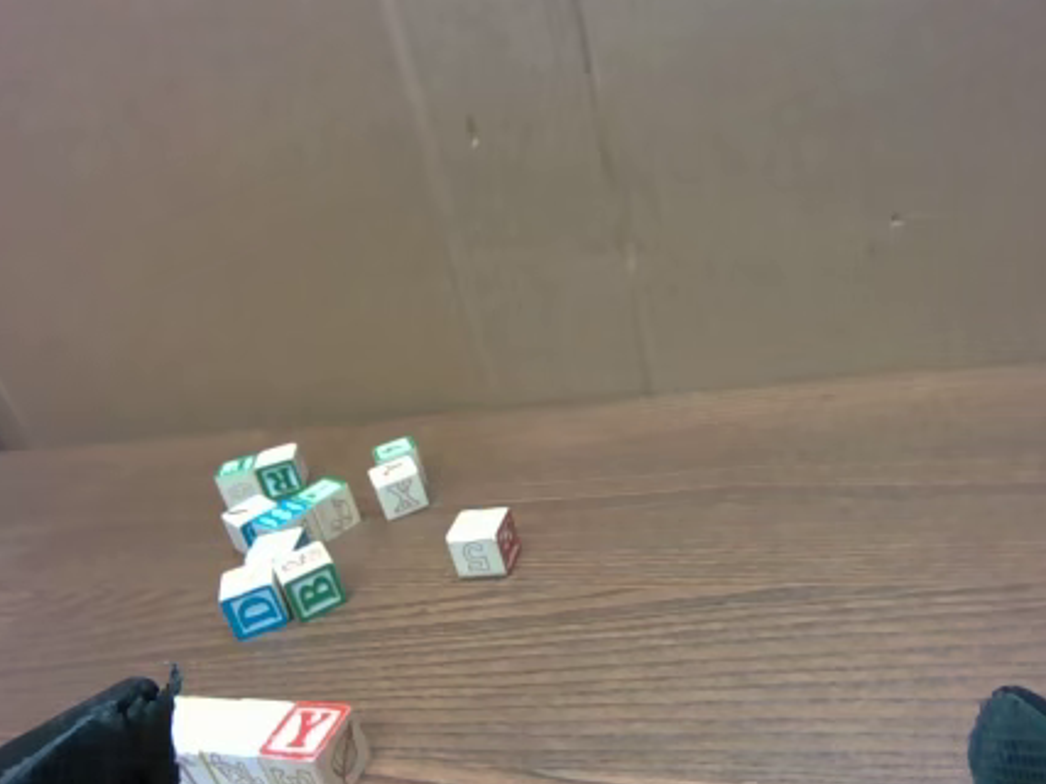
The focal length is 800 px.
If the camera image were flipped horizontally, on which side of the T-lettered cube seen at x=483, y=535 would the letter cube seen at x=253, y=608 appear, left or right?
Right.
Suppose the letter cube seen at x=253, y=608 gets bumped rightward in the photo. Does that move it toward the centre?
Yes.
